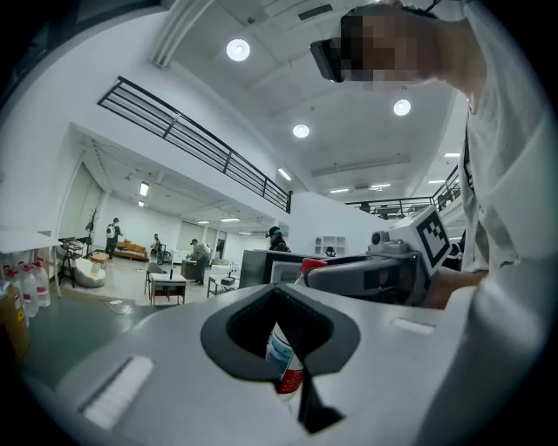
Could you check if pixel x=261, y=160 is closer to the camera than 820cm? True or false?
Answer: True
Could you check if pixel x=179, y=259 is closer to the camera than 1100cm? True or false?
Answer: True
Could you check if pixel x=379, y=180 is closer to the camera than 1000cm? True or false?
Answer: True
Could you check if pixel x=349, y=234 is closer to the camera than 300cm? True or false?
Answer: False
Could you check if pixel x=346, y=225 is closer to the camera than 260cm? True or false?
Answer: False
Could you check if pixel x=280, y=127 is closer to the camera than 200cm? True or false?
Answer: False
